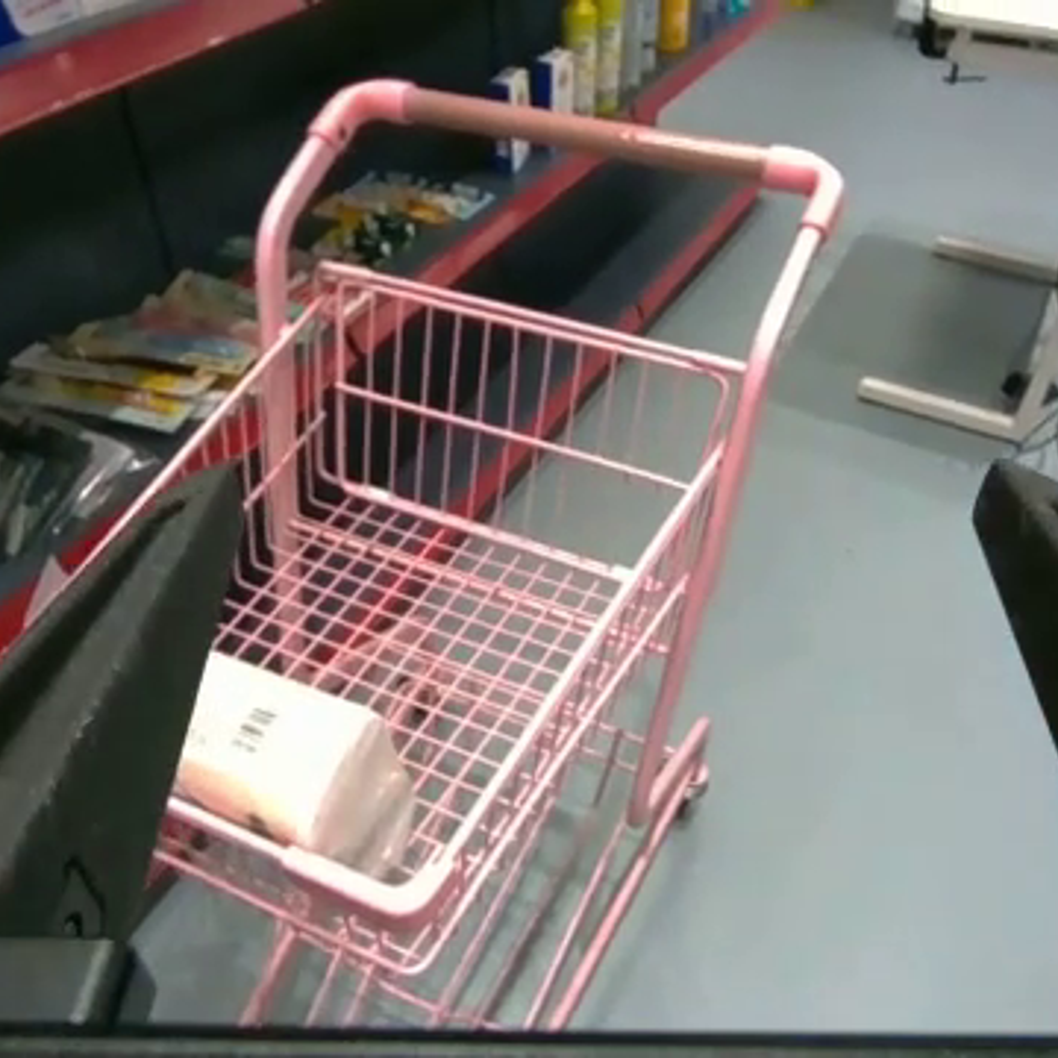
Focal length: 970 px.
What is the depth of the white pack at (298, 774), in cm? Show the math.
True size ≈ 7.5 cm
Opposite edges: (274, 837), (329, 695)
Apparent size = √((329 - 274)² + (837 - 695)²) = 152 px
Distance = focal length · true size / apparent size = 970 · 7.5 / 152 = 47.9 cm
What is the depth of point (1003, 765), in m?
1.306
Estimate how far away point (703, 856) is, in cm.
120.7
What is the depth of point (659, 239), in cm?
200.8
